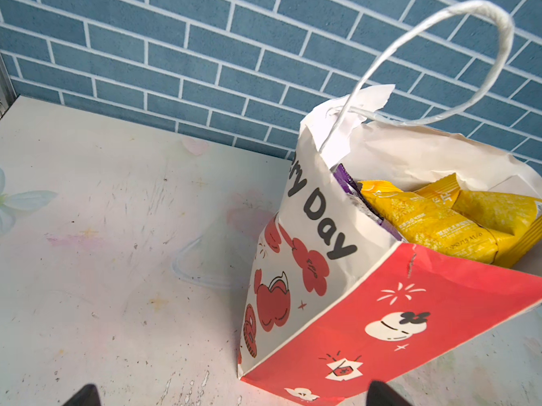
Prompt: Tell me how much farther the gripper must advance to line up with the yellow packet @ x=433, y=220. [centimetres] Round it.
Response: approx. 14 cm

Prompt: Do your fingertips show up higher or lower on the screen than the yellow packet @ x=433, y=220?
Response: lower

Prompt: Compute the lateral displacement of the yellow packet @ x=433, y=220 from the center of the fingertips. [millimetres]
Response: 164 mm right

